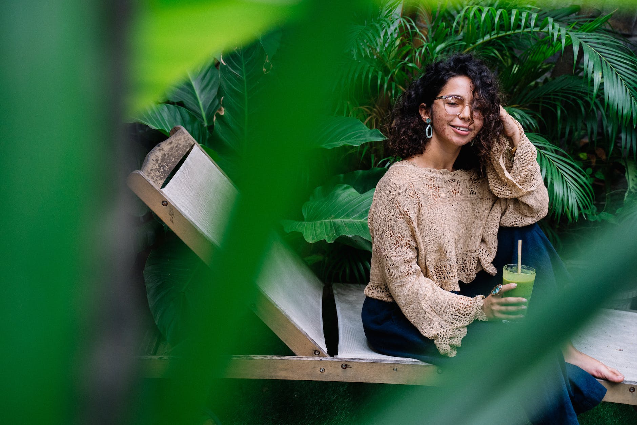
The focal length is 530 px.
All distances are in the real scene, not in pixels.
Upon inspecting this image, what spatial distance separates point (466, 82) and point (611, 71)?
4.34 ft

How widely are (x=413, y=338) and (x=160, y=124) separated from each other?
139 cm

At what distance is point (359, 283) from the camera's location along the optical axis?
2.45 m

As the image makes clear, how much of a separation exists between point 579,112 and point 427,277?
5.68 ft

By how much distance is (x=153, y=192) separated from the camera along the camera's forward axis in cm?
145

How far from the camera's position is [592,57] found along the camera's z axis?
2.49m

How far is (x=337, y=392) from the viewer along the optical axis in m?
2.07

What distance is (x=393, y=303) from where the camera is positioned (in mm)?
1729

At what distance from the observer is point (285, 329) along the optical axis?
1.52 meters

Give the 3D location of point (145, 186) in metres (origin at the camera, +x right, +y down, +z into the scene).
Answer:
(-0.47, -0.07, 1.43)

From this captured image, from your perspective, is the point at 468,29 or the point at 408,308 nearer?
the point at 408,308

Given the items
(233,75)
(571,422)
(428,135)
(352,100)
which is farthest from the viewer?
(352,100)

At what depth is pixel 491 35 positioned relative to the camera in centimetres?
274

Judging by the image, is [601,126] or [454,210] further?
[601,126]

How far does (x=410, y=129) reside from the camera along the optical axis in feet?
5.74

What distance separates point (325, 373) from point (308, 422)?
45 cm

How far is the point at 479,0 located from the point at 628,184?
1.28m

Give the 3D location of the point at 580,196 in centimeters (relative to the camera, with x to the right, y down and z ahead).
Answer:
(135, -8, 272)

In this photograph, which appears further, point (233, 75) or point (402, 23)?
point (402, 23)

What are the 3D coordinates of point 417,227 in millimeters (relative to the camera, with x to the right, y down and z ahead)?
(316, 46, 1678)

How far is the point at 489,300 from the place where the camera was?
5.08ft

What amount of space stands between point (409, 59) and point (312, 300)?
1.56 meters

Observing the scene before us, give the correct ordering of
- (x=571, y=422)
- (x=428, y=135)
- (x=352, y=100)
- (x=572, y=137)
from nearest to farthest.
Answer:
(x=571, y=422) → (x=428, y=135) → (x=352, y=100) → (x=572, y=137)
